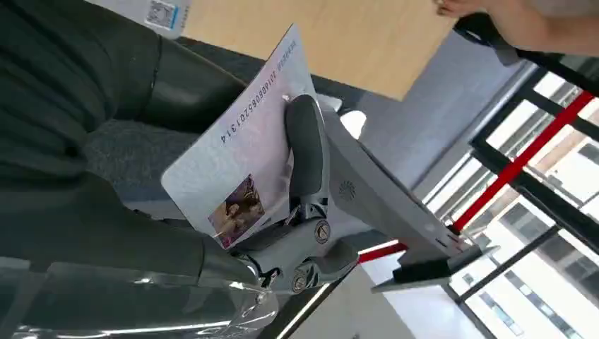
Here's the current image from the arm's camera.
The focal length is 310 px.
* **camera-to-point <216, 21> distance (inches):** 13.0
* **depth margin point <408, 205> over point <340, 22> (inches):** 34.5
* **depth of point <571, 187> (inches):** 112.5
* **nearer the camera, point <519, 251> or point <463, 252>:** point <463, 252>
